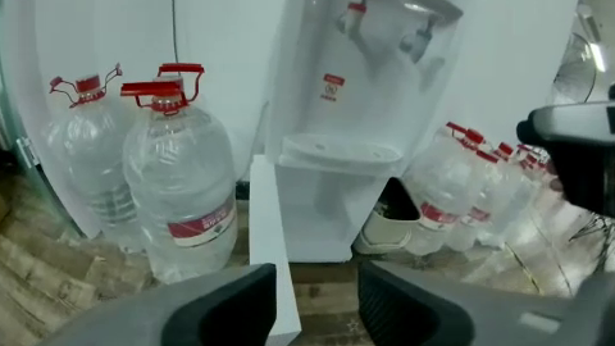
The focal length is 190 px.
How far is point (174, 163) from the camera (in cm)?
30.5
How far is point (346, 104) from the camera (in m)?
0.333
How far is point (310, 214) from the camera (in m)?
0.695
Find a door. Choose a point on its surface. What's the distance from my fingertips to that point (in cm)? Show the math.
Where the fingertips would meet: at (334, 260), depth ≈ 11.0 cm
Door: at (269, 244), depth ≈ 22.1 cm
Forward = object depth - fingertip depth = 22.1 - 11.0 = 11.1 cm
Right of the fingertips ≈ -7.0 cm
Down from the fingertips ≈ 3.4 cm
Distance = sqrt(forward^2 + right^2 + down^2) = sqrt(11.1^2 + (-7.0)^2 + 3.4^2) = 13.6 cm
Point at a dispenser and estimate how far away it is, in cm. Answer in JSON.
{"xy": [373, 40], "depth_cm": 27.0}
